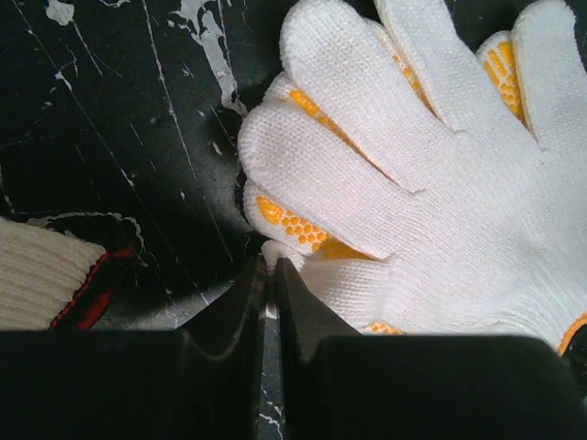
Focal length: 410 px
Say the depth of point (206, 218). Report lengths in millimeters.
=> 139
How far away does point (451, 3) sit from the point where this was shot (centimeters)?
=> 15.7
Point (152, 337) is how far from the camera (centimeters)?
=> 3.4
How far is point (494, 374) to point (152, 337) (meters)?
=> 0.028
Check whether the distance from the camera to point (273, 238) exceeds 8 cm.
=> Yep
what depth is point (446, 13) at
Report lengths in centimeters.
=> 14.8
